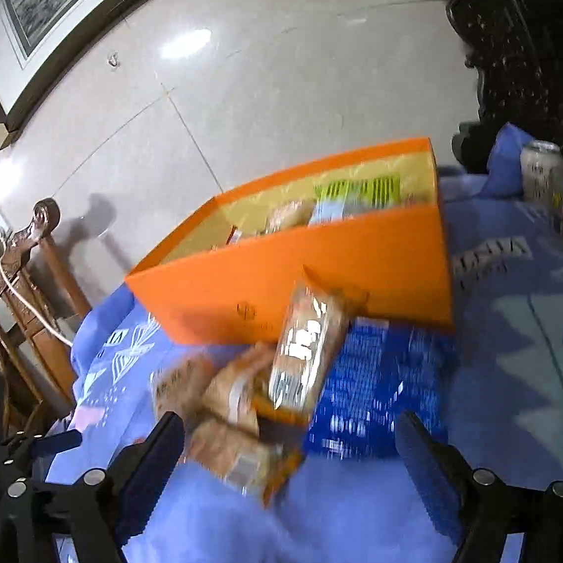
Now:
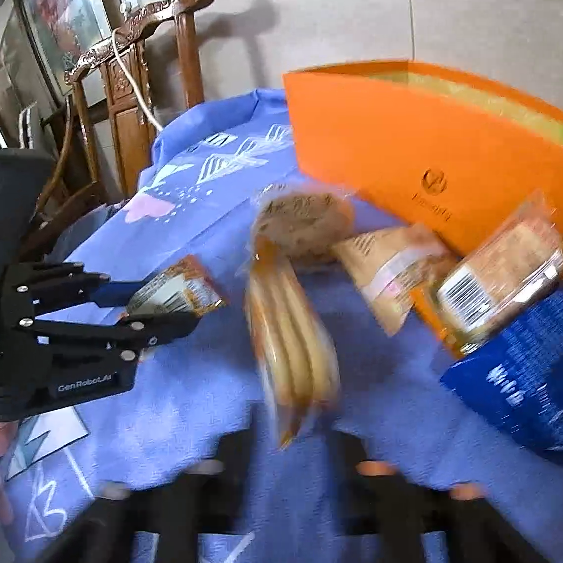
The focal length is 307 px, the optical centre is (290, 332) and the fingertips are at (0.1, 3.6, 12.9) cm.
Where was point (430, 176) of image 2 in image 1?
[241, 309]
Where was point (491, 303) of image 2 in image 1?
[302, 380]
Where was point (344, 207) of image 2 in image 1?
[202, 364]
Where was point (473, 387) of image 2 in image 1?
[331, 441]
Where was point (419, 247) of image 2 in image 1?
[246, 370]
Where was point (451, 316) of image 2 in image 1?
[284, 405]
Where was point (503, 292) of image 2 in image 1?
[305, 367]
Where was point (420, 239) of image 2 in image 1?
[249, 362]
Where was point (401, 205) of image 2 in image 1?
[243, 335]
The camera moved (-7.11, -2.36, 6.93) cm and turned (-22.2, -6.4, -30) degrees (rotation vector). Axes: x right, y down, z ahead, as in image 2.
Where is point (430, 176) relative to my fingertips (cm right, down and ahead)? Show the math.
Same point in image 1: (241, 309)
Lens distortion: too large to triangulate
Estimated depth: about 17.9 cm
Right of the camera: about 9.8 cm
Down from the camera: about -10.9 cm
From the fingertips = (right, down, depth) - fingertips = (9.8, -10.9, 17.9) - (0.1, 3.6, 12.9) = (9.7, -14.5, 5.0) cm
Between the fingers? no
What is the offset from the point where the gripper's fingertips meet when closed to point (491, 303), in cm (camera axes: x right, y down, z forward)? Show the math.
Same point in image 1: (302, 380)
Lens distortion: too large to triangulate
Estimated depth: about 13.5 cm
Right of the camera: about 10.5 cm
Down from the camera: about -1.5 cm
From the fingertips = (right, down, depth) - fingertips = (10.5, -1.5, 13.5) - (0.1, 3.6, 12.9) = (10.4, -5.1, 0.6) cm
Between the fingers? no
